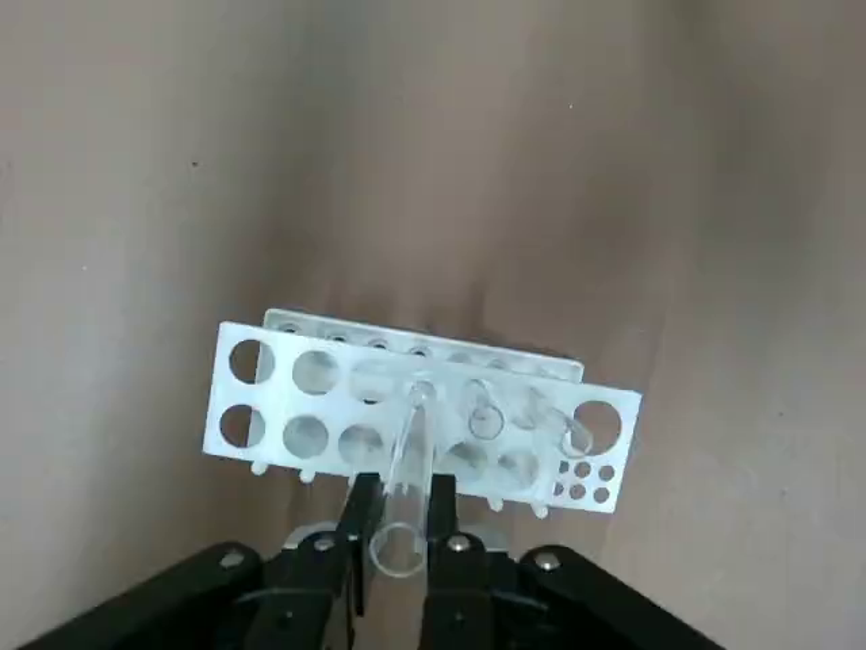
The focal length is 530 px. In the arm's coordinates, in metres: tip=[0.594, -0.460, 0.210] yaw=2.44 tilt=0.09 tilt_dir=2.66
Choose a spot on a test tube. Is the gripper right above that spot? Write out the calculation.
Test tube: at (398, 545)
Spot straight below the gripper: (407, 502)
Offset right in the image: about -0.002 m
Offset up in the image: about 0.002 m
Image right, in the arm's axes = (cos(yaw), sin(yaw)) = (cos(2.44), sin(2.44)) = (-0.764, 0.645)
Image up, in the arm's axes = (-sin(yaw), cos(yaw)) = (-0.645, -0.764)
Move = offset right * image right + offset up * image up = -0.002 * (-0.764, 0.645) + 0.002 * (-0.645, -0.764) = (0.000, -0.003) m
New position = tip + move = (0.594, -0.460) + (0.000, -0.003) = (0.594, -0.463) m
Distance to move = sqrt(0.000^2 + (-0.003)^2) = 0.003 m
Lined up (within 0.02 m)? 0.003 < 0.02, so yes
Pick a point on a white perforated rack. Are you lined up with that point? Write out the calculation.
White perforated rack: at (326, 400)
Spot straight below the gripper: (407, 502)
Offset right in the image: about -0.037 m
Offset up in the image: about 0.005 m
Image right, in the arm's axes = (cos(yaw), sin(yaw)) = (cos(2.44), sin(2.44)) = (-0.764, 0.645)
Image up, in the arm's axes = (-sin(yaw), cos(yaw)) = (-0.645, -0.764)
Move = offset right * image right + offset up * image up = -0.037 * (-0.764, 0.645) + 0.005 * (-0.645, -0.764) = (0.025, -0.028) m
New position = tip + move = (0.594, -0.460) + (0.025, -0.028) = (0.619, -0.488) m
Distance to move = sqrt(0.025^2 + (-0.028)^2) = 0.038 m
Lined up (within 0.02 m)? 0.038 >= 0.02, so no
